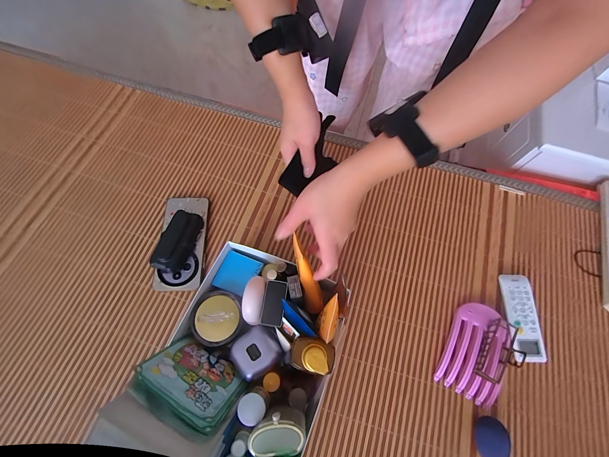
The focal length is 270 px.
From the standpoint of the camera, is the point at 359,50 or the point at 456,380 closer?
the point at 456,380

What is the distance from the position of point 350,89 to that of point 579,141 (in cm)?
46.7

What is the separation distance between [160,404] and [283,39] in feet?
1.387

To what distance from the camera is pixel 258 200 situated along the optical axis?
517 mm

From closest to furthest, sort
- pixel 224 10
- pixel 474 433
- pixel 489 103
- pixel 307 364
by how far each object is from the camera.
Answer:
pixel 489 103
pixel 307 364
pixel 474 433
pixel 224 10

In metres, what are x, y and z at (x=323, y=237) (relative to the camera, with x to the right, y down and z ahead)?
(0.022, 0.010, 0.305)

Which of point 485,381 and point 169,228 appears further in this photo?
point 169,228

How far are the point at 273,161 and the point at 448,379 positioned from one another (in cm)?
48.0

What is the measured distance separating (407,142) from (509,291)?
36.0cm

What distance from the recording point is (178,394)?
29.7 cm

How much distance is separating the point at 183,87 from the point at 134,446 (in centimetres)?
187.8

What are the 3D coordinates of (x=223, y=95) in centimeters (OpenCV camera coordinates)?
(-38.8, -63.8, 127.5)

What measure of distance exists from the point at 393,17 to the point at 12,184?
0.747 metres

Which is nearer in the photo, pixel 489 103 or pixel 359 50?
pixel 489 103

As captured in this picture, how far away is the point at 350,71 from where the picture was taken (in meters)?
0.486

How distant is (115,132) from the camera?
0.577m

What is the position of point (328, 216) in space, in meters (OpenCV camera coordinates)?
(0.027, -0.013, 0.293)

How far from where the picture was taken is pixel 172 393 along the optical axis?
0.974 ft

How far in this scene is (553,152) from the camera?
20.41 inches

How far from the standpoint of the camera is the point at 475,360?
0.391 m

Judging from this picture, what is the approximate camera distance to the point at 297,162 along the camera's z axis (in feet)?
1.250

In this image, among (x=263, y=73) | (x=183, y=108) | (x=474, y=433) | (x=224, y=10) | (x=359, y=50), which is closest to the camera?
(x=474, y=433)

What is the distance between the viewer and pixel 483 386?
1.259ft
